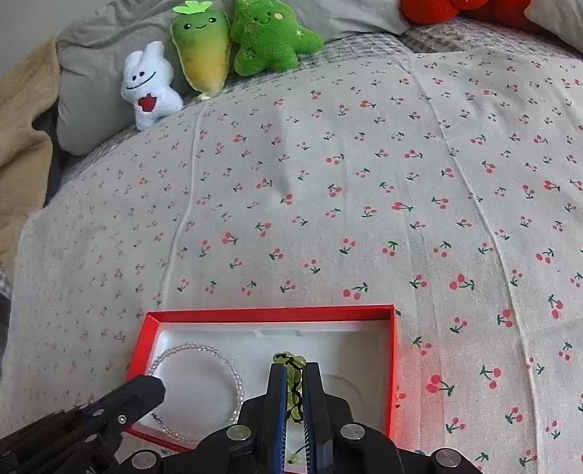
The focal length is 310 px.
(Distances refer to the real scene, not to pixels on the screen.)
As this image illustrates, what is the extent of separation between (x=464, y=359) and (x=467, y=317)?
3.0 centimetres

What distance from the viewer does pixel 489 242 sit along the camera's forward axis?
19.9cm

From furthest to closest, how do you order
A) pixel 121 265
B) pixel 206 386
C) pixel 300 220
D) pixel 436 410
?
pixel 121 265, pixel 300 220, pixel 206 386, pixel 436 410

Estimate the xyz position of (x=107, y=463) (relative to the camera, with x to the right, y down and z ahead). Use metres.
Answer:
(-0.076, 0.086, 0.081)

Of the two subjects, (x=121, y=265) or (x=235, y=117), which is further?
(x=235, y=117)

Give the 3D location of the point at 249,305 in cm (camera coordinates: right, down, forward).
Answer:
(-3.4, 5.4, 23.9)

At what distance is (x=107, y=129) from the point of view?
0.639 m

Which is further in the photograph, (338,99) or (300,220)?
(338,99)

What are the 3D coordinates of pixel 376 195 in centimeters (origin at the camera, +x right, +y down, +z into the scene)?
(7.4, -3.8, 26.5)

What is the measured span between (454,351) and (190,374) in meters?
0.174

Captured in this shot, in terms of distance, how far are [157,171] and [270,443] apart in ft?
1.314

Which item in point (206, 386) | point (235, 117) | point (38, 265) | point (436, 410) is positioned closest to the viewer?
point (436, 410)

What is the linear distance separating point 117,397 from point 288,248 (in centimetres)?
16.8

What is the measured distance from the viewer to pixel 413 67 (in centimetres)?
34.3

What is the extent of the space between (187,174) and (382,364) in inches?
12.82

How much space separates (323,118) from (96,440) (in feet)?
1.140

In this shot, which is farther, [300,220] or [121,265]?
[121,265]

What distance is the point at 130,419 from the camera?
0.122 m

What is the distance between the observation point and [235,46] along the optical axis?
49.4cm

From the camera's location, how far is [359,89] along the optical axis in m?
0.335

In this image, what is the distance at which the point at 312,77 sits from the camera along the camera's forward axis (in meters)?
0.374

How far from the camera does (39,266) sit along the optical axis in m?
0.471

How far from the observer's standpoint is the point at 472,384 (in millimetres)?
147
